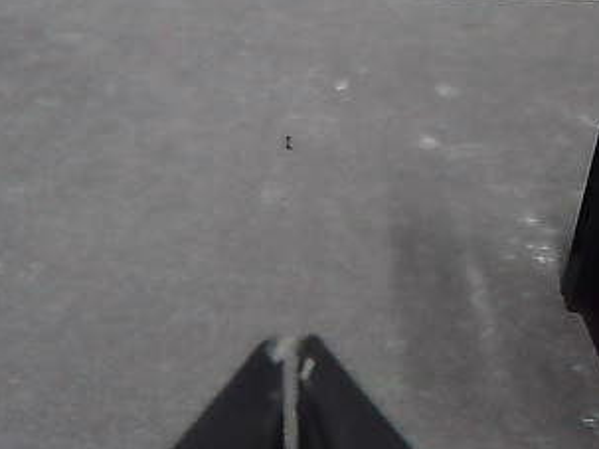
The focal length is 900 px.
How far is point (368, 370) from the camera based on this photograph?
33.0 cm

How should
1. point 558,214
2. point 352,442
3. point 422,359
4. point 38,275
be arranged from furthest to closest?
point 558,214 > point 38,275 > point 422,359 > point 352,442

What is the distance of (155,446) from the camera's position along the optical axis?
0.970ft

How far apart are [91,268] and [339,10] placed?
0.355 metres

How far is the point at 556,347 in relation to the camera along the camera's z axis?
1.137 feet

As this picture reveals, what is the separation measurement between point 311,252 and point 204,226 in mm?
51

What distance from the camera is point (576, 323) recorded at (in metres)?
0.359

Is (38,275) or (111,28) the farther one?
(111,28)

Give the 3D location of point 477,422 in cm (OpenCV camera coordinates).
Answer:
(6.0, 6.6, 31.1)

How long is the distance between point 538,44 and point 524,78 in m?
0.066

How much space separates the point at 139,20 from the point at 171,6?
0.037m

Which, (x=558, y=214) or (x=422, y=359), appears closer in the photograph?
(x=422, y=359)

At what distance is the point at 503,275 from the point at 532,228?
0.146ft

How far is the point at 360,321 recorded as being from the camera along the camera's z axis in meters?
0.354

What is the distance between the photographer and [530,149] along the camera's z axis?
482mm

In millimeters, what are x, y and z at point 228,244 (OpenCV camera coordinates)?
(-31, 9, 394)

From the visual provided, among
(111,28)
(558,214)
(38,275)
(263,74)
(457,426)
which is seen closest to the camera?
(457,426)

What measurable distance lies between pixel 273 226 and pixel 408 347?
0.096 meters

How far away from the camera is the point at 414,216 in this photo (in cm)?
42.0

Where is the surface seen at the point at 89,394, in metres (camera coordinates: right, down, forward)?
(-0.072, 0.058, 0.313)

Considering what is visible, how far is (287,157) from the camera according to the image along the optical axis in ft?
1.520

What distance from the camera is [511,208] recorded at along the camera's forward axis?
16.97 inches

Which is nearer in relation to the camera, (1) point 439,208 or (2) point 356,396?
(2) point 356,396
